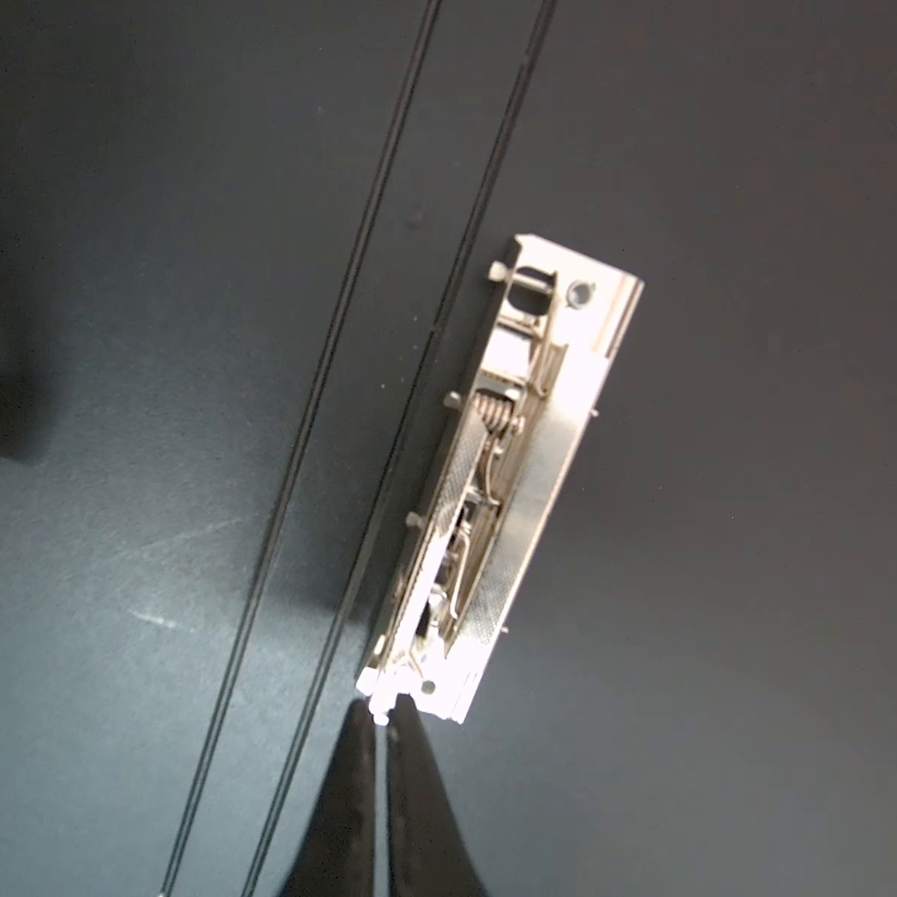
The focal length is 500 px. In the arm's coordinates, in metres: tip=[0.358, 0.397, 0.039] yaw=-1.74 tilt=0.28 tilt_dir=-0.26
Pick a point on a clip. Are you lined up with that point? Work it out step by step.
Clip: pixel (516, 480)
Where the gripper would land: (369, 659)
Error right in the picture ≈ 0.031 m
Error up in the picture ≈ 0.041 m
Picture right, in the arm's axes = (cos(yaw), sin(yaw)) = (cos(-1.74), sin(-1.74)) = (-0.168, -0.986)
Picture up, in the arm's axes = (-sin(yaw), cos(yaw)) = (0.986, -0.168)
Move = error right * picture right + error up * picture up = 0.031 * (-0.168, -0.986) + 0.041 * (0.986, -0.168) = (0.035, -0.037) m
Target = tip + move = (0.358, 0.397) + (0.035, -0.037) = (0.393, 0.360) m
Distance to move = sqrt(0.035^2 + (-0.037)^2) = 0.051 m
Lined up (within 0.02 m)? 0.051 >= 0.02, so no
